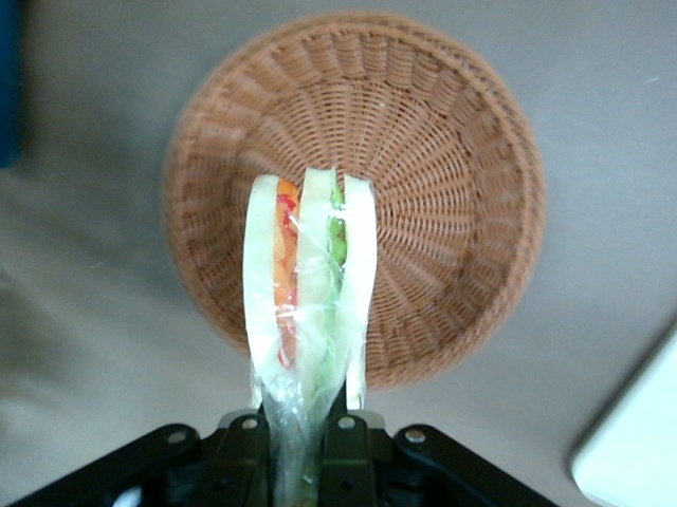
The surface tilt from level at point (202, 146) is 60 degrees.
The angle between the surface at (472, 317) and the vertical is 26 degrees.
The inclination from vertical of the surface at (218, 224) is 42 degrees.
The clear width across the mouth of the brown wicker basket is 27.0 centimeters.
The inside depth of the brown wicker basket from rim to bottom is 4.3 centimeters.
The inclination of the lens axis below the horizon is 74 degrees.
